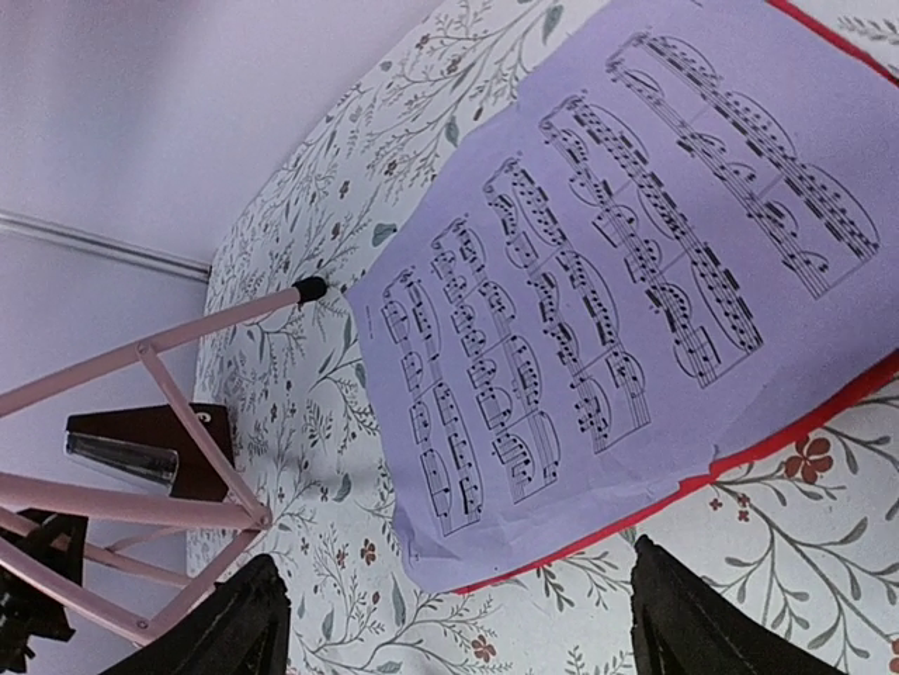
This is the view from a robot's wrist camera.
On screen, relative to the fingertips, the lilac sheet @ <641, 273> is higher.
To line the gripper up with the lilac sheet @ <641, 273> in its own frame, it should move 7.3 centimeters to the right and 3.4 centimeters up.
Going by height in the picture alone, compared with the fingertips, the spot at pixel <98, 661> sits lower.
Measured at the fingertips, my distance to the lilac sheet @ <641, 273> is 13.4 centimeters.
